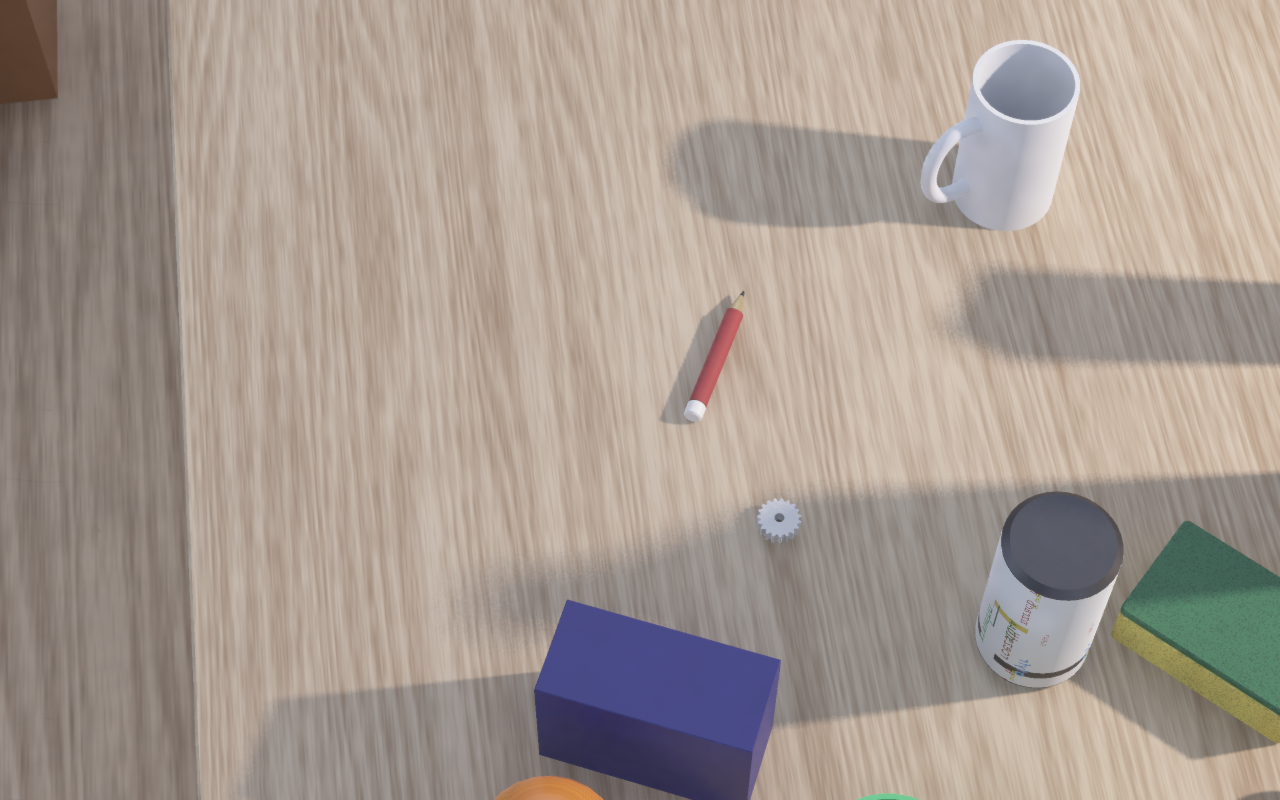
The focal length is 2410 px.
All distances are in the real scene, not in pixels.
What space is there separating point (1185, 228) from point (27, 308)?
1.245 m

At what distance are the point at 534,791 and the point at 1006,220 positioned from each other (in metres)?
0.507

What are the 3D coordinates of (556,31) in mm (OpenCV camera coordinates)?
(-57, -250, 1636)

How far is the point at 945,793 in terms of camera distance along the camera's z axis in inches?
53.35

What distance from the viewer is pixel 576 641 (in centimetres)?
130.3

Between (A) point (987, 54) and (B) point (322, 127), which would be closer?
(A) point (987, 54)

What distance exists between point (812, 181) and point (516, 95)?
207 millimetres

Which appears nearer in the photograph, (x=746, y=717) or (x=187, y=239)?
(x=746, y=717)

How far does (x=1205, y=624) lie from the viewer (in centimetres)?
136.8

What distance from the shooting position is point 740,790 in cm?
131.9

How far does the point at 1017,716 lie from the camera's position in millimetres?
1379

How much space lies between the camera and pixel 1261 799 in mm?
1354

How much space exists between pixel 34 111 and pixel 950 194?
126.9 cm

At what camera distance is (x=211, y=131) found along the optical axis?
159.2 centimetres

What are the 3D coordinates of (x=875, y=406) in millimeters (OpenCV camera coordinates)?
(145, 4, 1485)

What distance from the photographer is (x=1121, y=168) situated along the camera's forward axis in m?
1.579

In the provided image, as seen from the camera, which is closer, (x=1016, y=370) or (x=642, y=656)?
(x=642, y=656)
